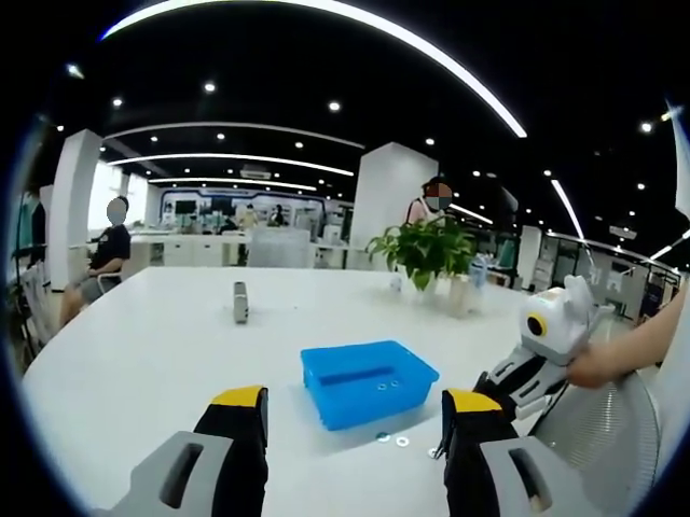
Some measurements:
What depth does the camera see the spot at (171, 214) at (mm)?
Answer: The distance from the camera to the spot at (171, 214) is 3680 mm.
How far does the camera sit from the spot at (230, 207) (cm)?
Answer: The depth of the spot at (230, 207) is 431 cm.
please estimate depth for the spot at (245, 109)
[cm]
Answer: The spot at (245, 109) has a depth from the camera of 226 cm.
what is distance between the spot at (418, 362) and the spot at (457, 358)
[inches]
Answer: The direct distance between the spot at (418, 362) and the spot at (457, 358) works out to 7 in.
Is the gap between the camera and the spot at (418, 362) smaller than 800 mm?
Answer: Yes.
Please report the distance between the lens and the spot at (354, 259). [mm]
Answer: Relative to the camera, the spot at (354, 259) sits at a depth of 3635 mm.
